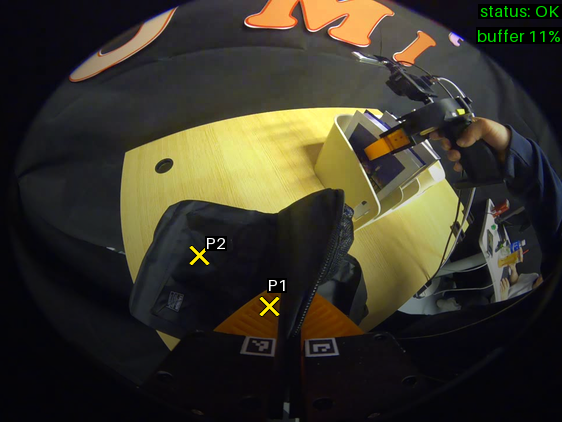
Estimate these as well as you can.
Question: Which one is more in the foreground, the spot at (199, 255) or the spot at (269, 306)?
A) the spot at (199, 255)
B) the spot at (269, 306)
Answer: B

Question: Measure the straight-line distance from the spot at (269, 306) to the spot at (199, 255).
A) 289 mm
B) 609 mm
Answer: A

